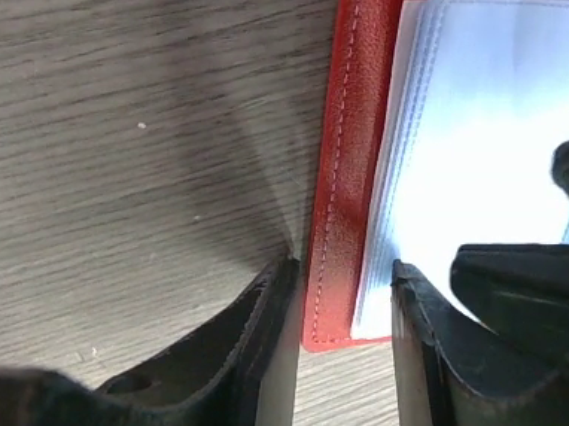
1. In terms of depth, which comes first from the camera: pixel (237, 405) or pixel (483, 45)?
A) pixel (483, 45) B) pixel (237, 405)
B) pixel (237, 405)
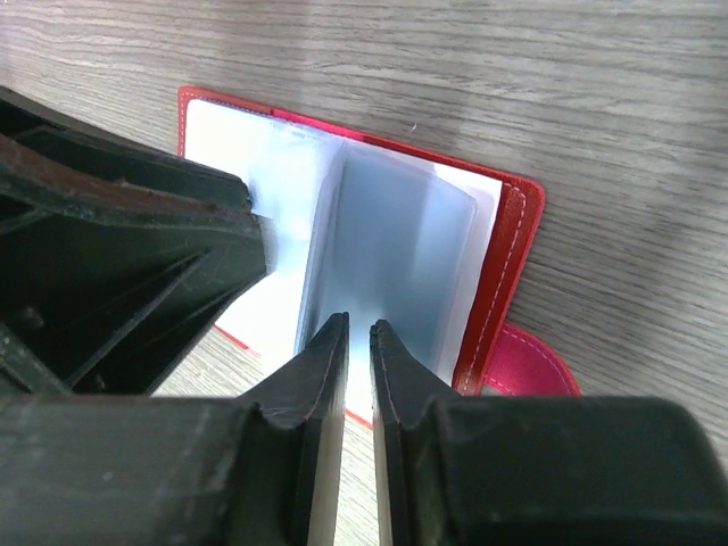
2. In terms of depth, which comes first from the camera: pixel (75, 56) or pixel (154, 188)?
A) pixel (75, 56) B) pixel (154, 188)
B) pixel (154, 188)
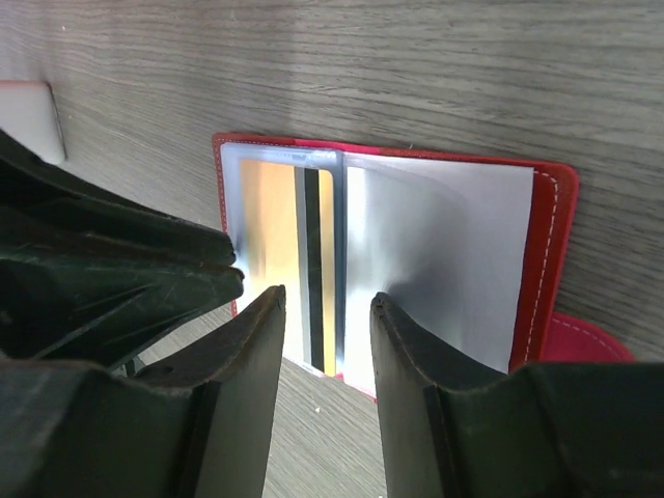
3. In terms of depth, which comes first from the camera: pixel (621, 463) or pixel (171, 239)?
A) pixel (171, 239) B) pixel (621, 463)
B) pixel (621, 463)
